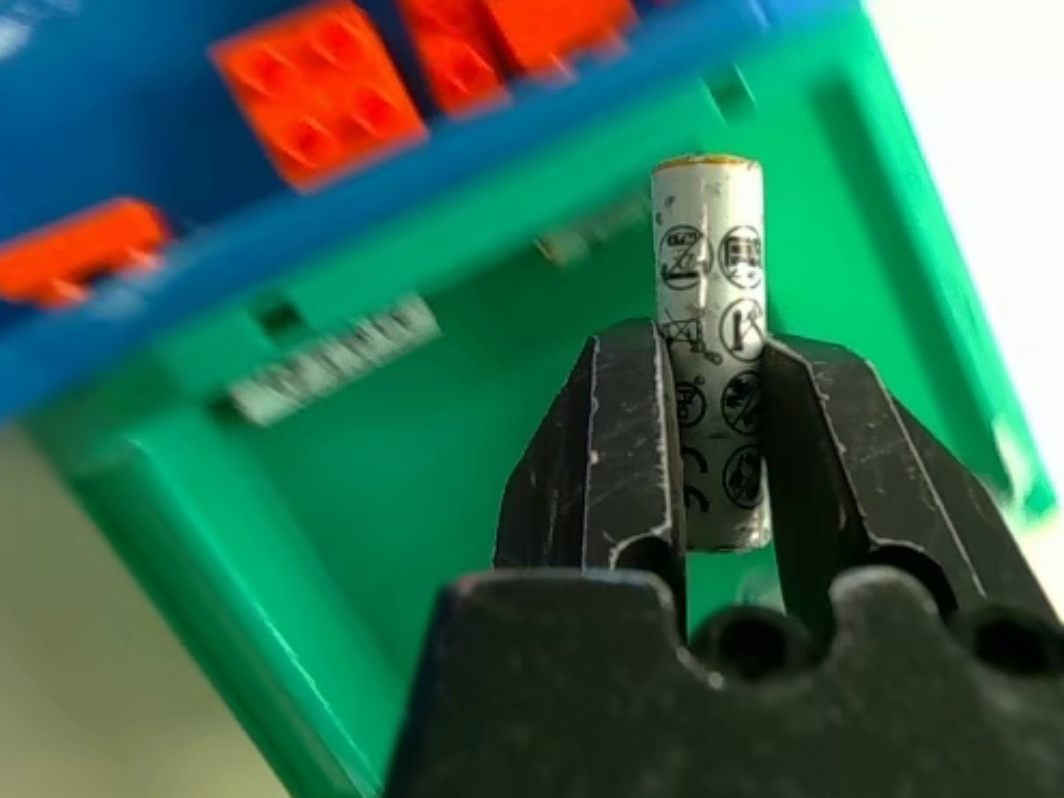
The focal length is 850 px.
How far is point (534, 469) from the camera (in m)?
0.074
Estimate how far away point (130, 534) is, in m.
0.144
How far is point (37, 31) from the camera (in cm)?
16.7
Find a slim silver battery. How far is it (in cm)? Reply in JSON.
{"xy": [706, 196], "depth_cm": 10.5}
